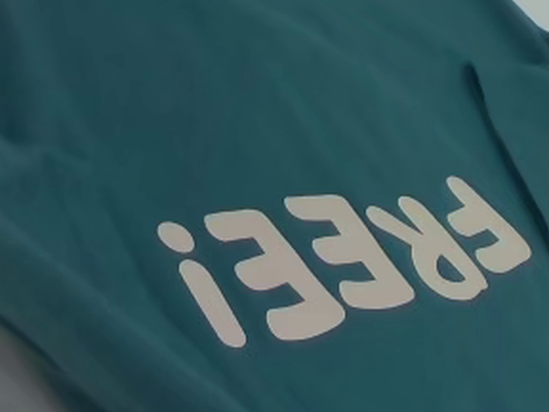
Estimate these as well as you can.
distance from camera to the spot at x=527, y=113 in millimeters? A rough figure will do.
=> 567
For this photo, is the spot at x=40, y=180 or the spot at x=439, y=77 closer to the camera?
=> spot at x=40, y=180
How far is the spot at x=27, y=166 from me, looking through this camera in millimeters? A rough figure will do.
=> 367
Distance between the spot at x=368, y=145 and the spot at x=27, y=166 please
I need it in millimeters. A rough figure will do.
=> 161
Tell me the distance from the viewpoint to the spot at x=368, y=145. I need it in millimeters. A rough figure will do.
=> 477
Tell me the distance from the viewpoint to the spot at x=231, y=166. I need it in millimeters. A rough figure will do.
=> 421
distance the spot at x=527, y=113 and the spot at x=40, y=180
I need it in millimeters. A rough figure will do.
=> 284
